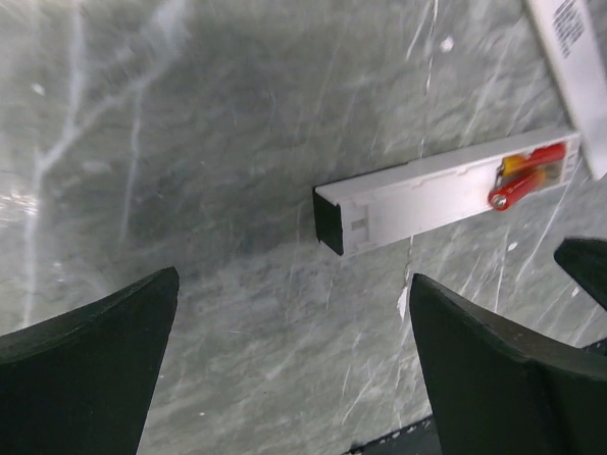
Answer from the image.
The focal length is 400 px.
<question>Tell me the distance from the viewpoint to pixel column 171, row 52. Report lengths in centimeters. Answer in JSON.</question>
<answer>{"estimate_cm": 13.9}</answer>
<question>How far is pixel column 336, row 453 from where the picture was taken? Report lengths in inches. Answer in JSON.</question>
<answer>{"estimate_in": 10.6}</answer>
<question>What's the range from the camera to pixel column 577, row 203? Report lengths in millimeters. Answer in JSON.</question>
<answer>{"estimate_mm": 271}</answer>
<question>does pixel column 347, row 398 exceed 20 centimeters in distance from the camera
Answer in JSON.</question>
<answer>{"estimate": true}</answer>
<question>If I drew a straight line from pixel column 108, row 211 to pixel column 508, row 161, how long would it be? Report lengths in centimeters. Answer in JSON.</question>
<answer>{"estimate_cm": 18.3}</answer>
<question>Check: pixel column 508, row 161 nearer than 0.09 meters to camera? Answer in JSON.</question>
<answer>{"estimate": false}</answer>
